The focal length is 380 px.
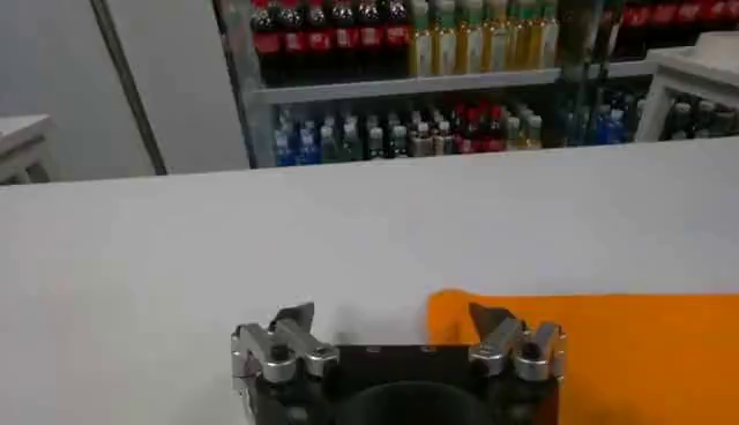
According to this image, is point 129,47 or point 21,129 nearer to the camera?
point 21,129

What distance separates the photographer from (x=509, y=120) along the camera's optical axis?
3.931 ft

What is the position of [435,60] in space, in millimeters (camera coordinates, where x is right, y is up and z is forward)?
(188, 453, 1098)

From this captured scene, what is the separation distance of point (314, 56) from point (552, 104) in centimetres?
74.9

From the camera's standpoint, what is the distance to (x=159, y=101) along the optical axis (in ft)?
5.526

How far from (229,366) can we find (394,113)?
1.174 meters

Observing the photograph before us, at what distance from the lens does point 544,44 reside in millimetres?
1089

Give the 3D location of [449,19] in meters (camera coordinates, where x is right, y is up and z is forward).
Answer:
(0.220, 0.553, 1.057)

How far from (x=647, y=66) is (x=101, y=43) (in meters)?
1.960

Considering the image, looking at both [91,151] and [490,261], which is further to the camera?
[91,151]

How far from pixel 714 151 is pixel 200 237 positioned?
22.33 inches

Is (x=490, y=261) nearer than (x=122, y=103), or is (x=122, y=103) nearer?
(x=490, y=261)

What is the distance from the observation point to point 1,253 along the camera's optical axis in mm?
347

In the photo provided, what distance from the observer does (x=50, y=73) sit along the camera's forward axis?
160.4 cm

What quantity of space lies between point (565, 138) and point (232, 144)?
1.406 meters

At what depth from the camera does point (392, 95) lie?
1338 mm

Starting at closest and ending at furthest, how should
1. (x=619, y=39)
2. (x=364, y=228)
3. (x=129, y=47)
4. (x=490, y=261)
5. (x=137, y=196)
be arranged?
(x=490, y=261) → (x=364, y=228) → (x=137, y=196) → (x=619, y=39) → (x=129, y=47)

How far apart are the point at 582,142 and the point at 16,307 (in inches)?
49.62

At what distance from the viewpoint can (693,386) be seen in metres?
0.198

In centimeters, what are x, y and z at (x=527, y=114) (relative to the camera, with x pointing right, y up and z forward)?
(50.8, 33.3, 123.3)

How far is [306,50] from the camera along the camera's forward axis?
1.060 metres

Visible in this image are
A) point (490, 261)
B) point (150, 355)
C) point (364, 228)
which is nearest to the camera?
point (150, 355)

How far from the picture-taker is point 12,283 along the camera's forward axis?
1.013 ft
